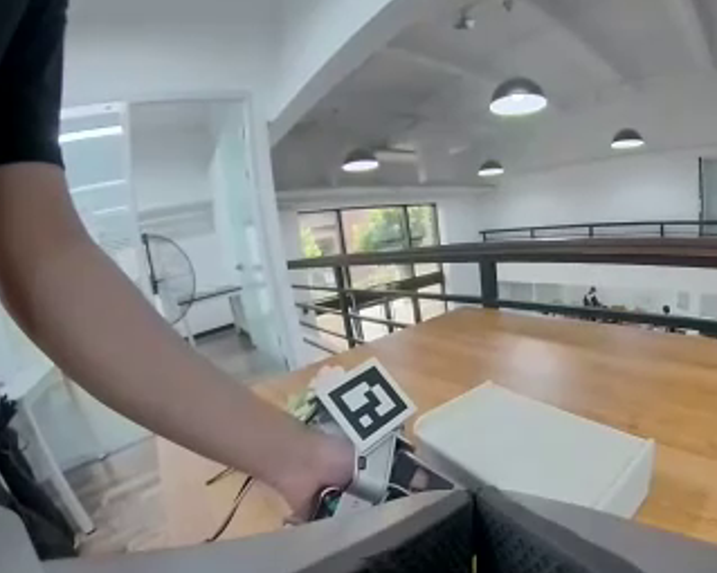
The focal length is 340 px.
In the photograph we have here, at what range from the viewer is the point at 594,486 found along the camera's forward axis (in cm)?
22.4

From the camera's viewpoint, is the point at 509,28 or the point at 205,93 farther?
the point at 509,28

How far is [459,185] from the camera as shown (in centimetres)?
715.5

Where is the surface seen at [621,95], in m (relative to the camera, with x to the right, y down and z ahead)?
(4.641, -3.869, 4.757)

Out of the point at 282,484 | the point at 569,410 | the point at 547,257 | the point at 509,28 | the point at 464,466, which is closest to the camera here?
the point at 282,484

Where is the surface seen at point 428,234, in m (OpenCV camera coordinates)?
(1.577, -1.225, 7.840)

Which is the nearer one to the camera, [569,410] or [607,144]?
[569,410]

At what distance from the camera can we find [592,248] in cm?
87.6

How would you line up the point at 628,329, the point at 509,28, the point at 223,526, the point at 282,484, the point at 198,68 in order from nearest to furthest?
1. the point at 282,484
2. the point at 223,526
3. the point at 628,329
4. the point at 198,68
5. the point at 509,28

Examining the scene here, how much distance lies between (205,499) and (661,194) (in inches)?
303.70

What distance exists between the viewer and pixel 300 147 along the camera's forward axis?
19.098ft

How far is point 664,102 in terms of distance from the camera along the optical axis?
4181mm

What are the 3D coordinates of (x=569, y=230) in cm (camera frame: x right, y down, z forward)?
(445.6, -133.0, 635.2)

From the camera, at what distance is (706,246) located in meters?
0.573

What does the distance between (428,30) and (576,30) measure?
1.994 meters

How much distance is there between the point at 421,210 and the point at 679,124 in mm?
5708

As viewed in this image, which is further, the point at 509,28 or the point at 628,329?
the point at 509,28

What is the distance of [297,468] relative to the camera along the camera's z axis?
0.267 metres

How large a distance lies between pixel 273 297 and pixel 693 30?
6.282 meters

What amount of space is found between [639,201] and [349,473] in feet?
24.922

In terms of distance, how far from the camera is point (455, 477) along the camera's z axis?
0.340 metres

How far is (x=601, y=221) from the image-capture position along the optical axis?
5.866 meters

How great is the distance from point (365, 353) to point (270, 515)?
1.873ft
